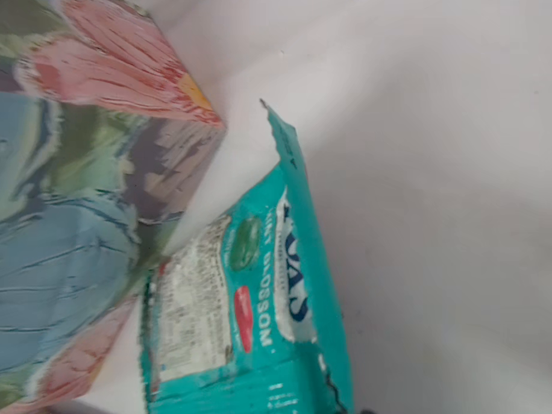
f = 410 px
The point at <484, 181> appears at a camera distance of 10.9 cm.
The point at <196, 27> appears at a camera distance of 21.9 cm.
In this photo, of the point at <140, 293> and the point at <140, 117>, the one closer to the camera is the point at <140, 117>.
From the lens, the point at <447, 179> is about 11.8 cm away.
The offset in depth of the point at <175, 103> relative to the point at <472, 23> is 7.9 cm.
